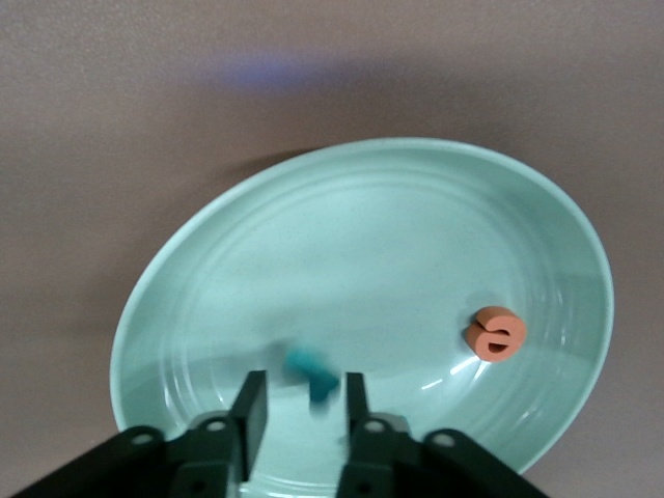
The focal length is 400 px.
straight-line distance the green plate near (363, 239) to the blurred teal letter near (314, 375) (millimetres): 67
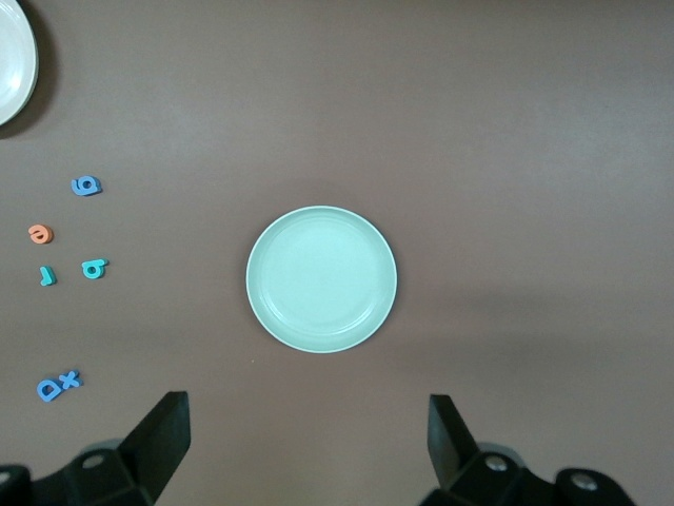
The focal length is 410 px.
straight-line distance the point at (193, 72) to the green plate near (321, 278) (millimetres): 317
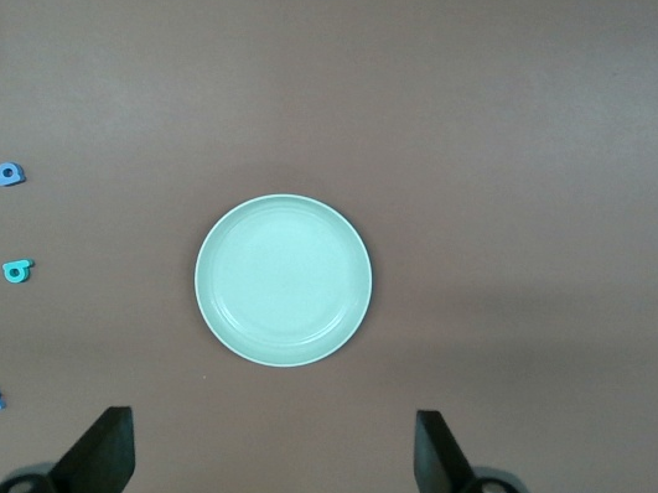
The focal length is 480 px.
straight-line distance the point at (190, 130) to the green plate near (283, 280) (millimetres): 201
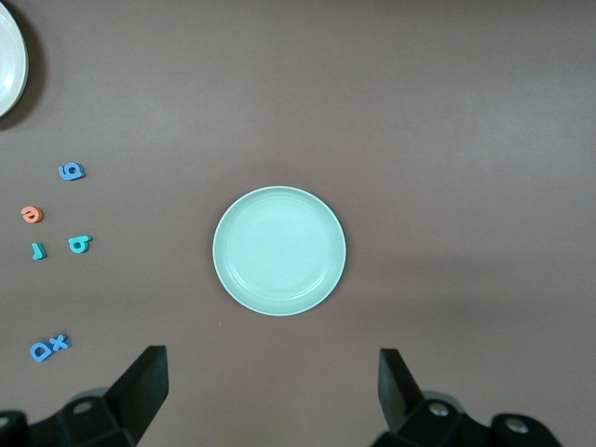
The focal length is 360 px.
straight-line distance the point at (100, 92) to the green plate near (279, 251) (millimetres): 359
